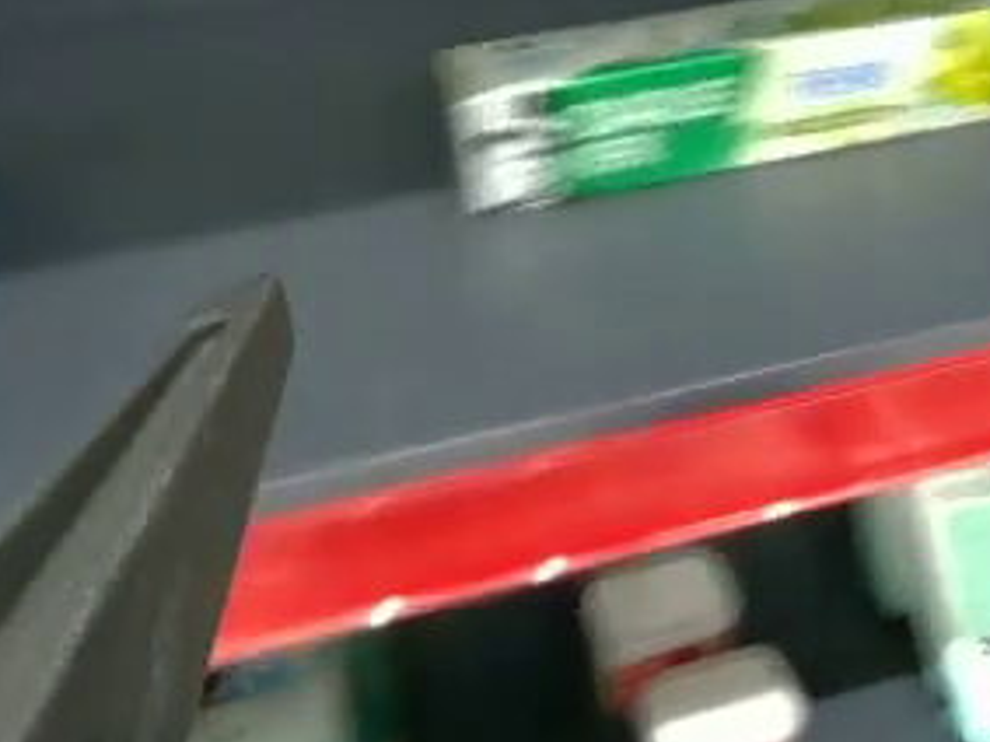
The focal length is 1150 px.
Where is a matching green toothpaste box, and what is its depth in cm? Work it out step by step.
Pixel: (606, 110)
Opposite edges: (736, 6), (761, 161)
Span in pixels = sqrt((761 - 736)**2 + (161 - 6)**2) = 157 px
Actual span ~ 5.8 cm
Depth = focal length * actual span / span in pixels = 1150 * 5.8 / 157 = 42.5 cm
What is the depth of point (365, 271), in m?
0.400
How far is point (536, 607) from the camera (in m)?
0.776
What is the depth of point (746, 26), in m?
0.421
